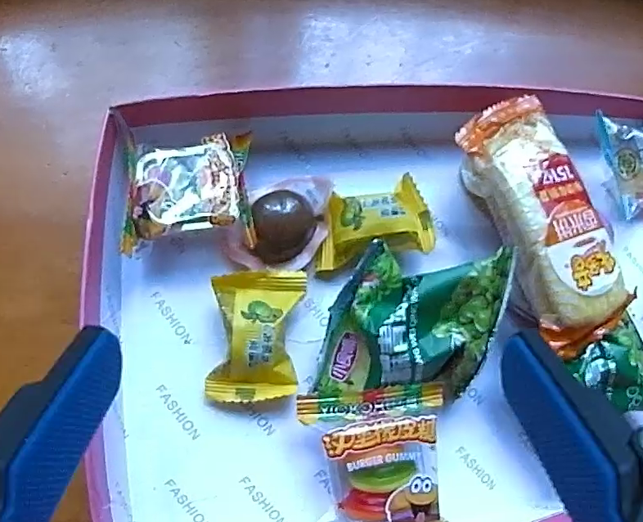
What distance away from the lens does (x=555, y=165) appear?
28.0cm

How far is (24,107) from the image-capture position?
0.334m

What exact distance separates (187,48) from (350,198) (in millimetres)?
184

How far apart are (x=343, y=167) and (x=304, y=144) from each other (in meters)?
0.031

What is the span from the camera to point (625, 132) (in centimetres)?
34.5

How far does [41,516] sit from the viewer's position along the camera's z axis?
7.6 cm

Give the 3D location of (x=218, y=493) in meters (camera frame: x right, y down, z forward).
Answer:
(-0.062, 0.145, 0.284)

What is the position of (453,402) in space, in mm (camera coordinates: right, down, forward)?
(83, 93, 308)

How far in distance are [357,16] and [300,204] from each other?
188mm

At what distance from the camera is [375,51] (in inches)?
14.95

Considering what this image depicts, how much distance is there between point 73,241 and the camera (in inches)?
12.39

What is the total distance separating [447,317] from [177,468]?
186 mm

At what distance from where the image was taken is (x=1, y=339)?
0.953ft

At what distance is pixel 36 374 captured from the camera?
288mm

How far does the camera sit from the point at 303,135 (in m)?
0.338

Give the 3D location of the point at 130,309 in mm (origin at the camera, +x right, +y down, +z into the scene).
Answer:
(-121, 34, 307)

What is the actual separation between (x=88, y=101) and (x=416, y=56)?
10.43 inches

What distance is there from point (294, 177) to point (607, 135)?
248mm
